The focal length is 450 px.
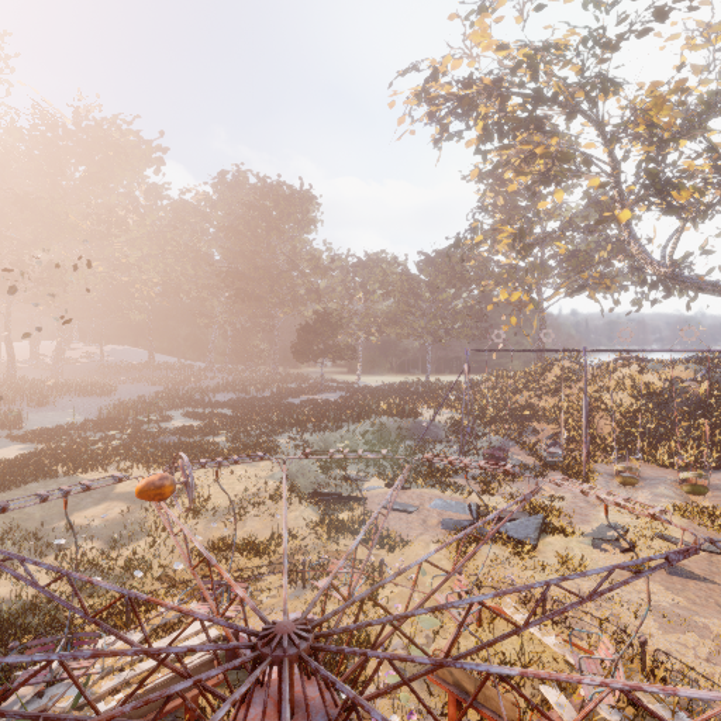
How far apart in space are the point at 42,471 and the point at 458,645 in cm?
1917

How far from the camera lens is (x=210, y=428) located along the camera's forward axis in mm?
29179

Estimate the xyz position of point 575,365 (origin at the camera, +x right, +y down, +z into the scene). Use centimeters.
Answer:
(1803, 32, 3697)

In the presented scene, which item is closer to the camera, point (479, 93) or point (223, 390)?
point (479, 93)

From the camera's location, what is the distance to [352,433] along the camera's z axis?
28.2 m

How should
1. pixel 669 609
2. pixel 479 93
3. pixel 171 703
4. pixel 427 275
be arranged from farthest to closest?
pixel 427 275
pixel 479 93
pixel 669 609
pixel 171 703

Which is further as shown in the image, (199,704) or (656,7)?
(656,7)

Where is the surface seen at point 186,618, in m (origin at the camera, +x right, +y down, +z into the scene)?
(-3.83, 5.69, 10.50)

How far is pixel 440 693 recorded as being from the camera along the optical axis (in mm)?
8379

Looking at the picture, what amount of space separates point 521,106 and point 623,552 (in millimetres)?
22210

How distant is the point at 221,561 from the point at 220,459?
6.14 meters

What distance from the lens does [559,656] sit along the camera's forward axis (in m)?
9.11

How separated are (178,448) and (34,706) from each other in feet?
55.0

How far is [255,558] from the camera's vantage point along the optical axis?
45.0ft

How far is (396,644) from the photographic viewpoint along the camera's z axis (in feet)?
31.8

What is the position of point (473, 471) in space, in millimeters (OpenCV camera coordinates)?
(5827, 5560, 23036)

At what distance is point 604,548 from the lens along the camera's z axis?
46.4 ft

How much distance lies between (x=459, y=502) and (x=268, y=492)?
301 inches

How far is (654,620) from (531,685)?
4.02m

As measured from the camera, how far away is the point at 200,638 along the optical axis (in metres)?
8.98

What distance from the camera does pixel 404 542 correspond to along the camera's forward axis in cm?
1404

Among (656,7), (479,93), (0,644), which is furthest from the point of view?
(479,93)

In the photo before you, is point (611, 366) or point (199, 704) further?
point (611, 366)
